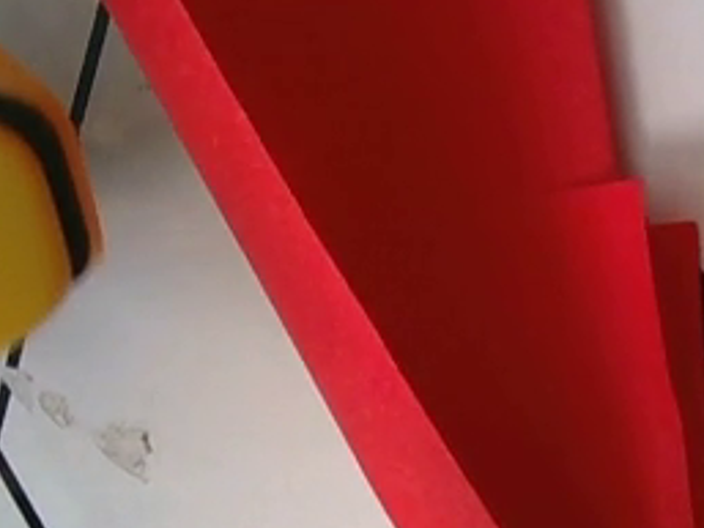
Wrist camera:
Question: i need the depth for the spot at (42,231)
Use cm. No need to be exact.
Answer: 9cm, roughly.

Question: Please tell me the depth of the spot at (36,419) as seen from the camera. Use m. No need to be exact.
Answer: Approximately 0.18m.

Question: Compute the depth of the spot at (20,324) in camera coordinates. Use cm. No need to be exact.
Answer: The camera is 9cm from the spot at (20,324).

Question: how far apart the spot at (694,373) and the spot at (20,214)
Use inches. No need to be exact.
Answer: Looks like 2in.

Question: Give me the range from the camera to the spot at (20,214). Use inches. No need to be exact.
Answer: Around 3in.

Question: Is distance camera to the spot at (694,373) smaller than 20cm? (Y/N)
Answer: Y.

